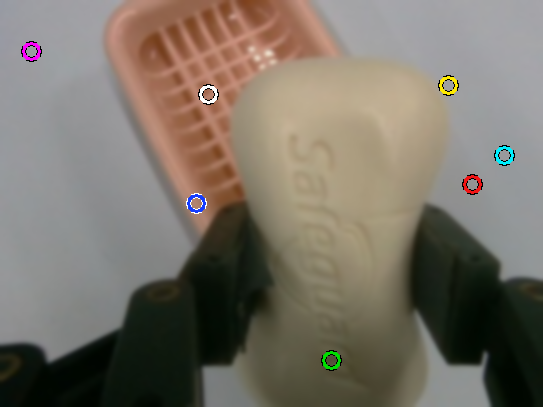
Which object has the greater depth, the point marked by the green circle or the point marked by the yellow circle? the point marked by the yellow circle
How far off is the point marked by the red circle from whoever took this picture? 17.6 centimeters
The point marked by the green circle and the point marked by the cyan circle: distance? 15.3 centimeters
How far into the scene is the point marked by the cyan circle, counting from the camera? 17.8 centimeters
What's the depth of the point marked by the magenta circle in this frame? 18.5 centimeters
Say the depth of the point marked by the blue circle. 14.2 centimeters
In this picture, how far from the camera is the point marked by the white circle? 16.9 centimeters
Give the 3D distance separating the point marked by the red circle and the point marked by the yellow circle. 5.2 centimeters
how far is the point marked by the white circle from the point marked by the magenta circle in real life 9.2 centimeters
